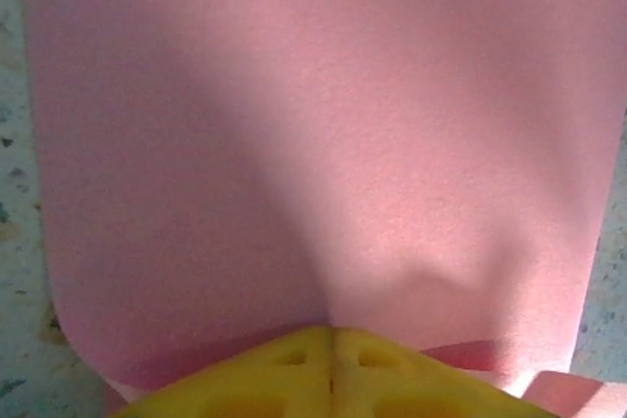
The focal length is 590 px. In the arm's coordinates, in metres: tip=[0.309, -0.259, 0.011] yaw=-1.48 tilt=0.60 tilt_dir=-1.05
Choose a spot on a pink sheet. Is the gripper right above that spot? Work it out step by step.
Pink sheet: pixel (333, 15)
Where the gripper would land: (325, 356)
Offset right in the image: about 0.001 m
Offset up in the image: about 0.053 m
Image right, in the arm's axes = (cos(yaw), sin(yaw)) = (cos(-1.48), sin(-1.48)) = (0.091, -0.996)
Image up, in the arm's axes = (-sin(yaw), cos(yaw)) = (0.996, 0.091)
Move = offset right * image right + offset up * image up = 0.001 * (0.091, -0.996) + 0.053 * (0.996, 0.091) = (0.053, 0.004) m
Goal = tip + move = (0.309, -0.259) + (0.053, 0.004) = (0.362, -0.255) m
Distance to move = sqrt(0.053^2 + 0.004^2) = 0.053 m
Lined up (within 0.02 m)? 0.053 >= 0.02, so no
